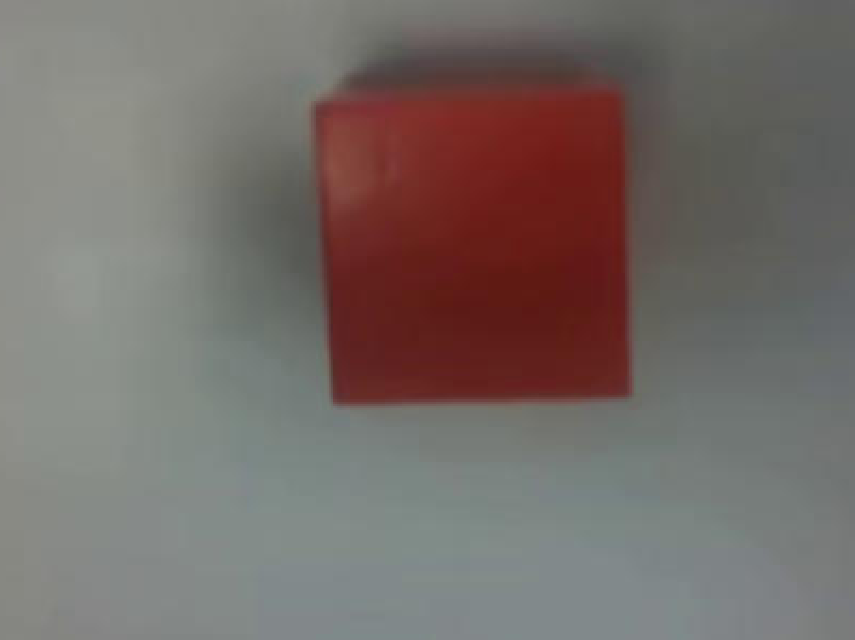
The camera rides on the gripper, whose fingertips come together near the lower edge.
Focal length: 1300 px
- Sideways, where's the red block compared to the fingertips? Use centimetres. Return JSON. Use signs: + is left.
- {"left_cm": -0.8}
- Vertically, in the tool's frame, how far is it from the tool tip's line to the red block? Use centimetres. Return JSON. Use signs: + is up.
- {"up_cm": 1.7}
- After a 3.5 centimeters push forward along its pointing axis, is the end effector still shy of the red block? Return JSON.
- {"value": true}
